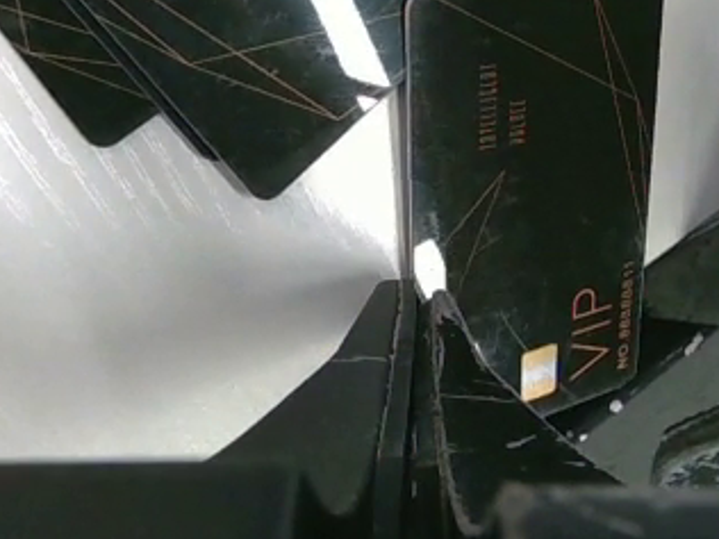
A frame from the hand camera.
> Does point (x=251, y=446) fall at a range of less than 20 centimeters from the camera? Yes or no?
Yes.
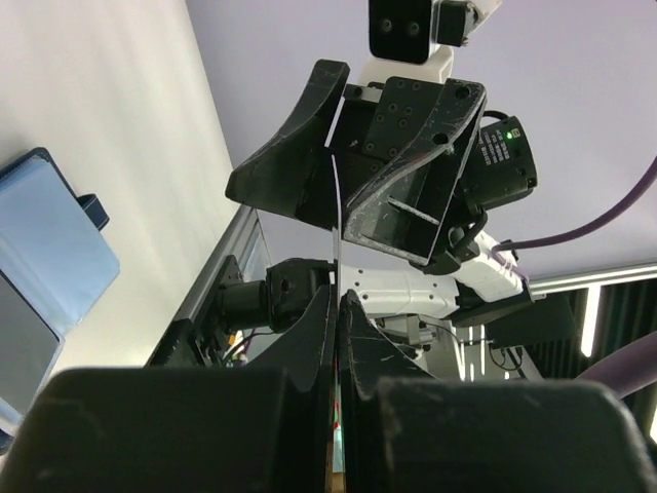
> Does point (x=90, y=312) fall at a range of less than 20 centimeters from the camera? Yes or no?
No.
